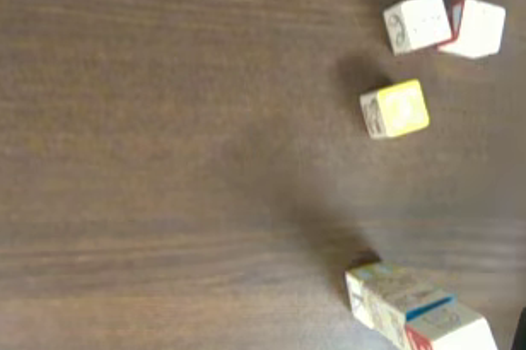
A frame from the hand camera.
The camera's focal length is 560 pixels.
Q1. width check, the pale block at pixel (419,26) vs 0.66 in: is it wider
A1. yep

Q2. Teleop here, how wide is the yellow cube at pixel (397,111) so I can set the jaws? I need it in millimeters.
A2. 38 mm

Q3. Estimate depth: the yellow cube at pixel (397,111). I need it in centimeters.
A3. 35.7 cm

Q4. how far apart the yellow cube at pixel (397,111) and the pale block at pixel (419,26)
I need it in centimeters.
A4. 5.9 cm

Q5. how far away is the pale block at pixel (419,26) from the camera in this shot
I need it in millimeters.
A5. 362 mm

